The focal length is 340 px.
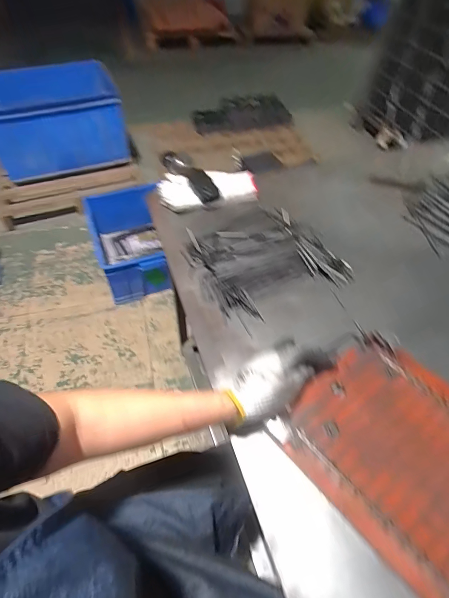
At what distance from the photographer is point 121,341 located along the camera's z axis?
1.398 m

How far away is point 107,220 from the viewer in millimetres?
1758

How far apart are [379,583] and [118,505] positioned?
32.0 centimetres

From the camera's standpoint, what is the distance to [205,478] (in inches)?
20.62

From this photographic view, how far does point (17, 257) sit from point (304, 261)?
1.602 m

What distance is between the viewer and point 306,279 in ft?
2.058

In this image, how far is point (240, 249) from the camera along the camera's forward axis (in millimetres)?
681

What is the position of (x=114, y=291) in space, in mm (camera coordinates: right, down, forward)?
(-476, -32, 1465)

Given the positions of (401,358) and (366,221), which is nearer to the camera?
(401,358)

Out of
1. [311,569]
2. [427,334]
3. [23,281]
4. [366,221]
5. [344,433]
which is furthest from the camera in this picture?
[23,281]

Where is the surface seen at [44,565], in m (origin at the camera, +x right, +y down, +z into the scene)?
(-0.107, 0.158, 0.190)

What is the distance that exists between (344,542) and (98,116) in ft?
7.113

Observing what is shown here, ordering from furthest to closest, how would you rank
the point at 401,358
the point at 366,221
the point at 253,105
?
the point at 253,105, the point at 366,221, the point at 401,358

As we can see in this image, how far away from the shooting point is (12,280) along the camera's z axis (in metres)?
1.594

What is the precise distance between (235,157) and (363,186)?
4.388 ft

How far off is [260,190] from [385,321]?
1.286 ft

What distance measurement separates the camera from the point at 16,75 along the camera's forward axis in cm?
169.9

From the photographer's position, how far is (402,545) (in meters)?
0.363

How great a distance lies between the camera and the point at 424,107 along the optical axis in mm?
2118

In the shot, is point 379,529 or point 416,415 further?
point 416,415

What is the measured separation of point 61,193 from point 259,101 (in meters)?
1.320

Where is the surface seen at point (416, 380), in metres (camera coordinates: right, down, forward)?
(0.276, 0.118, 0.495)

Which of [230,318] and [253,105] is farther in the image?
[253,105]
